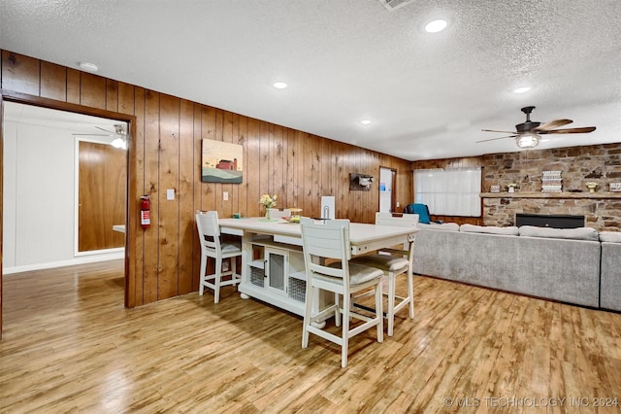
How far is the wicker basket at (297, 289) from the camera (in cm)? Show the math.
Edges: (296, 278), (297, 300)
True size ≈ 22.1 cm
Size in pixels = √((297 - 296)² + (300 - 278)²) = 22 px
Focal length ≈ 290 px
Depth = focal length × true size / size in pixels = 290 × 22.1 / 22 = 291.3 cm
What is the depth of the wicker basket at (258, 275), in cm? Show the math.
Edges: (257, 267), (257, 286)
True size ≈ 21.0 cm
Size in pixels = 286 - 267 = 19 px
Depth = focal length × true size / size in pixels = 290 × 21.0 / 19 = 320.5 cm
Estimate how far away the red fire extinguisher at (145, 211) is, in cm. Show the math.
Edges: (144, 194), (145, 228)
True size ≈ 37.4 cm
Size in pixels = √((145 - 144)² + (228 - 194)²) = 34 px
Depth = focal length × true size / size in pixels = 290 × 37.4 / 34 = 319.0 cm
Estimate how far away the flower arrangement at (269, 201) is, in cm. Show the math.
Edges: (259, 201), (277, 201)
True size ≈ 21.7 cm
Size in pixels = 277 - 259 = 18 px
Depth = focal length × true size / size in pixels = 290 × 21.7 / 18 = 349.6 cm
